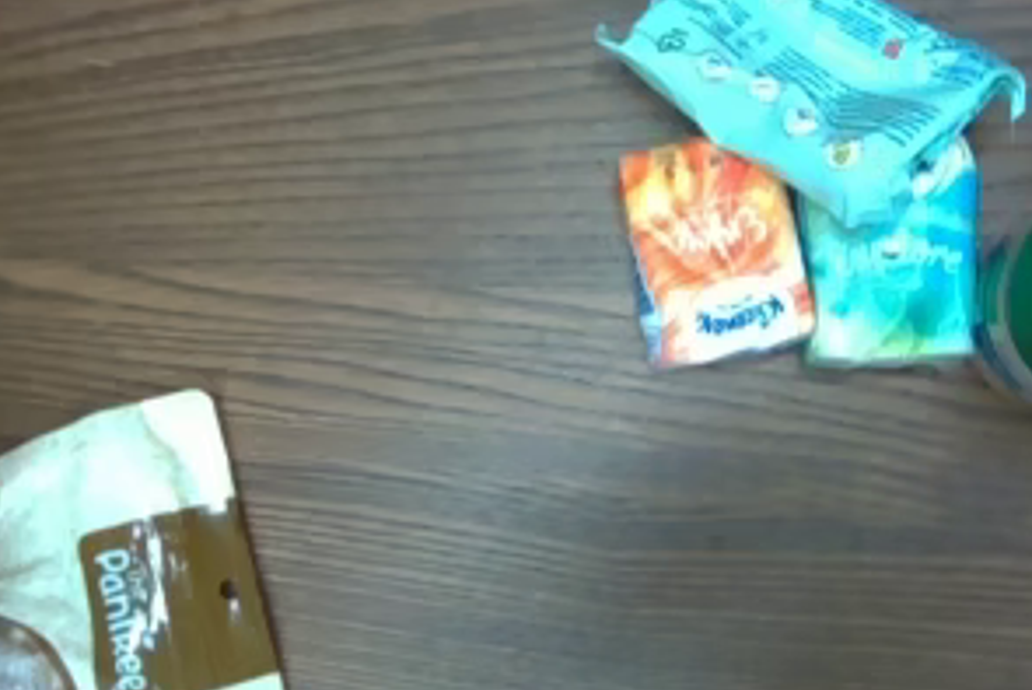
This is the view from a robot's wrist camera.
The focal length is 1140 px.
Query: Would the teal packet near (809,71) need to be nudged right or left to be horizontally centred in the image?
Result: Left
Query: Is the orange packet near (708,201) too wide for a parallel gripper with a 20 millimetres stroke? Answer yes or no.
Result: Yes
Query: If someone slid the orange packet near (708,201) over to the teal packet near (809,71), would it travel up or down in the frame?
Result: Up
